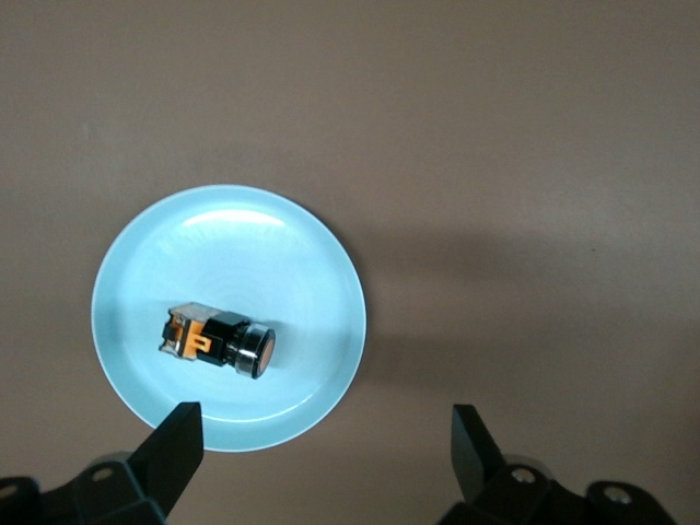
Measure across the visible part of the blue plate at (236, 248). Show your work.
Physical size: about 18.7 cm
Edges: (102, 264), (356, 369)
Size in pixels = sqrt((356 - 102)^2 + (369 - 264)^2) = 275 px
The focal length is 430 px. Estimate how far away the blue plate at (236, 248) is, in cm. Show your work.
Distance from the camera = focal length * physical size / size in pixels = 430 * 18.7 / 275 = 29.2 cm
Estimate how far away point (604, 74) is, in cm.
29.4
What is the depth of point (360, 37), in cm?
28.7
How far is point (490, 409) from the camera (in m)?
0.320
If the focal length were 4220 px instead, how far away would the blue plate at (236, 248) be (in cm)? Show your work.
Distance from the camera = focal length * physical size / size in pixels = 4220 * 18.7 / 275 = 287.0 cm
